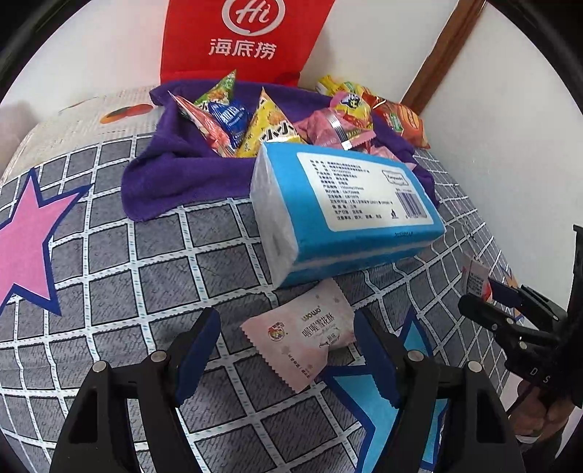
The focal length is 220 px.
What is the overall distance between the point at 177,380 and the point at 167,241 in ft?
0.358

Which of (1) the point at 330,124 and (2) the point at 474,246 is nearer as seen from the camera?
(1) the point at 330,124

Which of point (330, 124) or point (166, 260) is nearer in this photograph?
point (166, 260)

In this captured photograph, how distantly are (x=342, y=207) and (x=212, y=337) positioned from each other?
0.101 metres

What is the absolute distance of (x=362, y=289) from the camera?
17.2cm

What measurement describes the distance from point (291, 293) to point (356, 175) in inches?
3.78

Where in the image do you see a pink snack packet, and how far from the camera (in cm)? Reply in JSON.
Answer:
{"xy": [302, 338], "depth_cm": 13.6}

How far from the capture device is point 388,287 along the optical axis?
0.591ft

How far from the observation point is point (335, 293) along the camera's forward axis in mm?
161

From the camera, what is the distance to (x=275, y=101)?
28.3cm

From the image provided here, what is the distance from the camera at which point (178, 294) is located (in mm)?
130

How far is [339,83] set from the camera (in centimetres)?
35.8

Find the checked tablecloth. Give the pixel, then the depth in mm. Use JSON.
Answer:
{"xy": [128, 269], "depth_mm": 124}

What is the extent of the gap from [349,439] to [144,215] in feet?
0.703

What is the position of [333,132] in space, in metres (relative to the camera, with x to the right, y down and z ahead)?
(0.048, -0.126, 0.207)

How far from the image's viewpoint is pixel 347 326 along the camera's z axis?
5.94 inches

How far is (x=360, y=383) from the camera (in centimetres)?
13.2

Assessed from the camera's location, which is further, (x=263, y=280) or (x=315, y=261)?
(x=263, y=280)

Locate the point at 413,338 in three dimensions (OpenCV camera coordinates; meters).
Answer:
(0.109, 0.074, 0.163)
